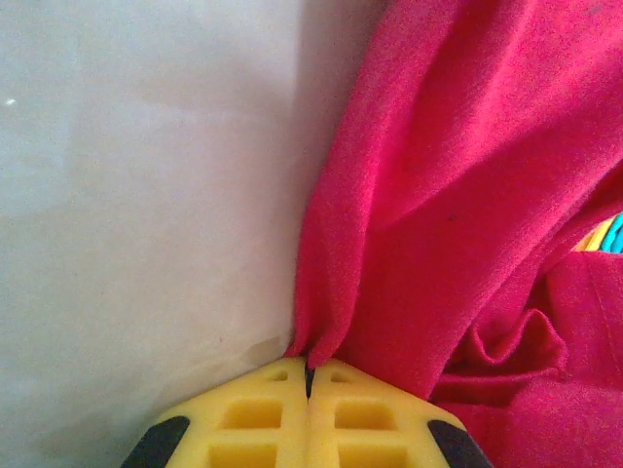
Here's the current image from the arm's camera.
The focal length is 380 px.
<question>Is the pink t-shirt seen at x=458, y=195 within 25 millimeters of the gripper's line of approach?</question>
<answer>no</answer>
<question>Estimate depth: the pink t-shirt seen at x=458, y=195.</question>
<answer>75 millimeters</answer>
